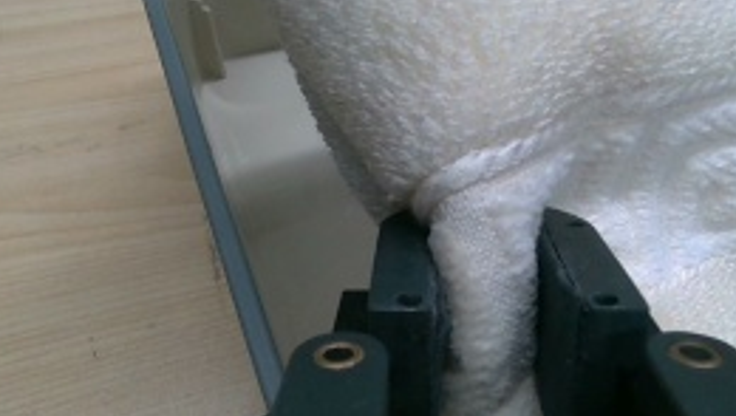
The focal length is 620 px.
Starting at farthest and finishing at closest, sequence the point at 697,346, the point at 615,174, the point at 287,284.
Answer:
the point at 287,284
the point at 615,174
the point at 697,346

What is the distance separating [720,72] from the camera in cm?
10.9

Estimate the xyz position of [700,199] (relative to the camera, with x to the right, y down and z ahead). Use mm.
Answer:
(67, -2, 118)

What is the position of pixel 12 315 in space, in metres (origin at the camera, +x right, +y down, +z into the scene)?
(-0.118, 0.036, 0.214)

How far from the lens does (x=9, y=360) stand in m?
0.20

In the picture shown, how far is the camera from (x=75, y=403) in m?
0.20

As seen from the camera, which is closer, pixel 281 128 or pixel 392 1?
pixel 392 1

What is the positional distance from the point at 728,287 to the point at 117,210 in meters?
0.21

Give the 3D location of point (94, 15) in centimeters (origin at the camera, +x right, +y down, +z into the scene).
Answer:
(-12.9, -9.1, 30.4)

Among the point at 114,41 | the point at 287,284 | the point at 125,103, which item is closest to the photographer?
the point at 287,284

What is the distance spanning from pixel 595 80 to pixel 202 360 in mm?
158

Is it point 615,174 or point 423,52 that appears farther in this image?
point 615,174

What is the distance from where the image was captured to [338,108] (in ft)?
0.31

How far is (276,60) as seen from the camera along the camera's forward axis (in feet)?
0.95

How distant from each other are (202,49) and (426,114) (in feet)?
0.64

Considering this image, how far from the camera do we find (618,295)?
75mm

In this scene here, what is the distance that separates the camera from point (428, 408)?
3.10 inches

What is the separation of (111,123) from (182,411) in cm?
13.0

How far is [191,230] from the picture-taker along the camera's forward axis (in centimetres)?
23.6

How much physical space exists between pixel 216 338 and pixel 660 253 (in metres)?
0.15

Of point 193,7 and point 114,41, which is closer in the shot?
point 193,7

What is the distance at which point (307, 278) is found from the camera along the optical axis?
0.739 feet

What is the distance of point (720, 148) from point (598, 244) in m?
0.05
